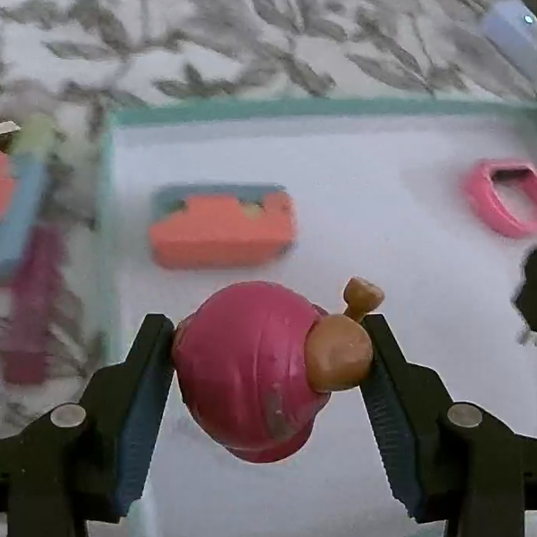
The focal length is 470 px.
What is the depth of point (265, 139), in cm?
27.8
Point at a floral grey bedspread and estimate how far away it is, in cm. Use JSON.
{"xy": [71, 4], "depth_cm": 30.5}
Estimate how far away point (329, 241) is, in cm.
25.2
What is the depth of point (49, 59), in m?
0.288
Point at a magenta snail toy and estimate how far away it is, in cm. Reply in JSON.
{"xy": [260, 359], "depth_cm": 9.4}
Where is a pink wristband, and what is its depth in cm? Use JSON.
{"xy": [478, 188], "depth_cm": 27.0}
